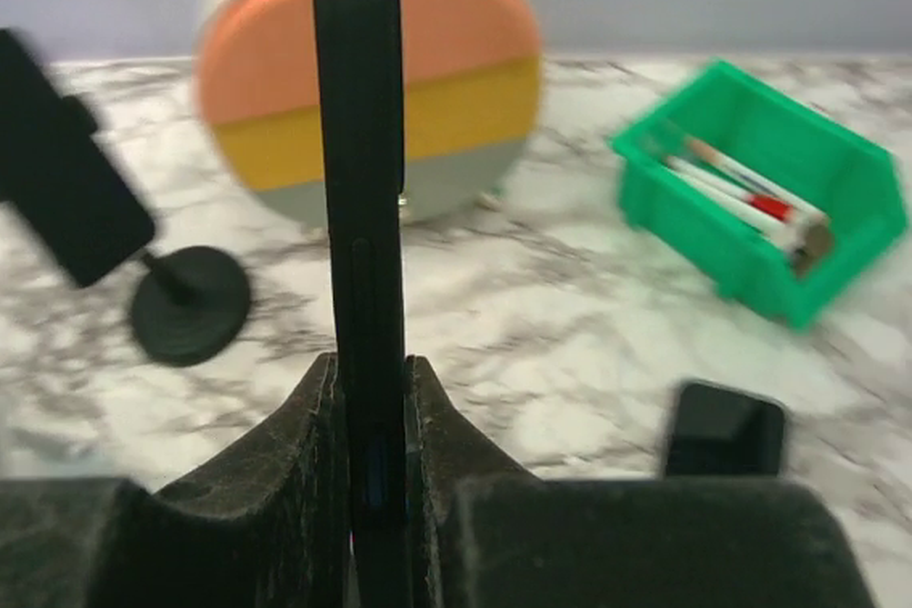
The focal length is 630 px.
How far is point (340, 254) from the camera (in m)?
0.11
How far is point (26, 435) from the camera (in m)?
0.51
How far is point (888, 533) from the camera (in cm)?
37.7
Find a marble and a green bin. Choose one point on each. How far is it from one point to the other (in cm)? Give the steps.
Marble: pixel (560, 324), depth ≈ 48.1 cm
Green bin: pixel (813, 156), depth ≈ 45.8 cm
Difference in the image plane ≈ 22.0 cm
Depth difference = 48.1 - 45.8 = 2.3 cm
Distance = sqrt(difference in the image plane^2 + depth difference^2) = sqrt(22.0^2 + 2.3^2) = 22.1 cm
